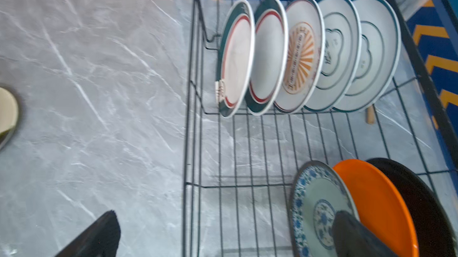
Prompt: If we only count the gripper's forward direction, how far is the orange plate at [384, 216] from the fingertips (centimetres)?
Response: 10.3 centimetres from the fingertips.

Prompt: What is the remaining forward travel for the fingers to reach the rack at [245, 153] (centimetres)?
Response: 23.9 centimetres more.

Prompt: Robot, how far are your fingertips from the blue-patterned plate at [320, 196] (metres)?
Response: 0.251 metres, roughly.

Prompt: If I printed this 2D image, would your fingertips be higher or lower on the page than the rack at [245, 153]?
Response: The fingertips are lower in the 2D image.

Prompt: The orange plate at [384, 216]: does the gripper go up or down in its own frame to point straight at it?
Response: Shift down.

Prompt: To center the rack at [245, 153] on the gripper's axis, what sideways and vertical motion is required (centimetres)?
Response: You'd move 3.3 centimetres to the right and 16.3 centimetres down.

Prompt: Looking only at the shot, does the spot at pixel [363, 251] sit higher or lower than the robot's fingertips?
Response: The spot at pixel [363, 251] is lower in the shot.

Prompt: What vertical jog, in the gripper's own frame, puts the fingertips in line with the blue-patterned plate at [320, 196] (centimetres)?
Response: The gripper should go 15.7 centimetres down.

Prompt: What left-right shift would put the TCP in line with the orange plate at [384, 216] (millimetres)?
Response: Something like 189 millimetres to the right.

